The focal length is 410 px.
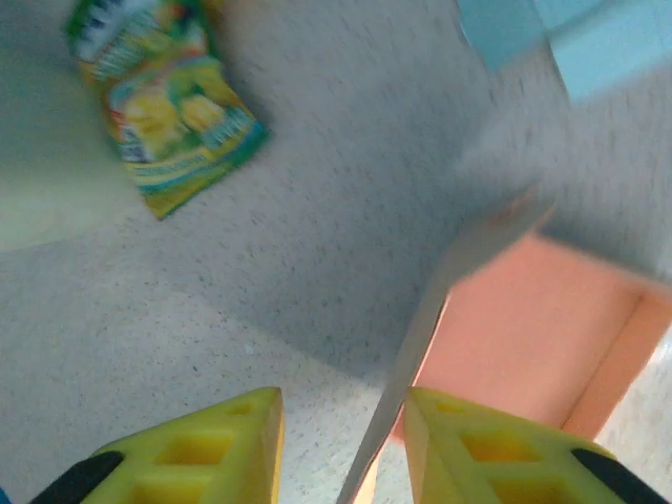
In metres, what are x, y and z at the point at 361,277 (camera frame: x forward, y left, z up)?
(0.290, -0.017, -0.015)

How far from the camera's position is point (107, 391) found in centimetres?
40.9

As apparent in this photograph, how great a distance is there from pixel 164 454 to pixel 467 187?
8.99 inches

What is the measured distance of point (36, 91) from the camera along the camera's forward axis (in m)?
0.277

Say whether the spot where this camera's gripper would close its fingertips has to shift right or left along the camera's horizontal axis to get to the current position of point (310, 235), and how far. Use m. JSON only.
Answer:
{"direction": "left", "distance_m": 0.021}

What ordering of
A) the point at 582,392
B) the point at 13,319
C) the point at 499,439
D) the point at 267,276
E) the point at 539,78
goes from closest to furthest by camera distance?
1. the point at 499,439
2. the point at 539,78
3. the point at 582,392
4. the point at 267,276
5. the point at 13,319

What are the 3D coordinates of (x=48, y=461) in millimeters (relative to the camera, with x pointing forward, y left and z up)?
(471, 335, -238)

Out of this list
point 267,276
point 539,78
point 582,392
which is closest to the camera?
point 539,78

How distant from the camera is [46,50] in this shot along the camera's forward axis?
1.129 ft

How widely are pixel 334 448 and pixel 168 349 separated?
17.0 cm

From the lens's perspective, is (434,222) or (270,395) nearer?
(270,395)

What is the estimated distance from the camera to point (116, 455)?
0.207ft

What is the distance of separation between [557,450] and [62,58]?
1.404ft

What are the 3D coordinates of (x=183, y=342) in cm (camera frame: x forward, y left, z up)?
(36.1, 13.6, -7.6)

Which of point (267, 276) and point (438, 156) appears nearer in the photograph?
point (438, 156)

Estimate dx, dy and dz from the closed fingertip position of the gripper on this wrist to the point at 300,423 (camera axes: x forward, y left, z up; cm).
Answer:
(24.2, 3.1, -10.2)

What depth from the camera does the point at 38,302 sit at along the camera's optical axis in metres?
0.418

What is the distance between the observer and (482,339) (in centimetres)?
27.0

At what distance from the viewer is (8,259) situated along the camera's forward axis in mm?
419

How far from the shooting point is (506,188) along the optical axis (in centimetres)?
24.6

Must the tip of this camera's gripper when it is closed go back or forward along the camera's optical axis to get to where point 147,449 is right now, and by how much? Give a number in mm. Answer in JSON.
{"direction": "back", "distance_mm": 28}

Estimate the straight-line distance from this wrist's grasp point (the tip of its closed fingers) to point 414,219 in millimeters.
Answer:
192

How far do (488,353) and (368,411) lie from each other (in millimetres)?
102

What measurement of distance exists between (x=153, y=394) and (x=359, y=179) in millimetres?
286

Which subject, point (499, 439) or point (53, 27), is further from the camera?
point (53, 27)

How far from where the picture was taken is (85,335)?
0.403 m

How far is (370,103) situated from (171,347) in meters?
0.267
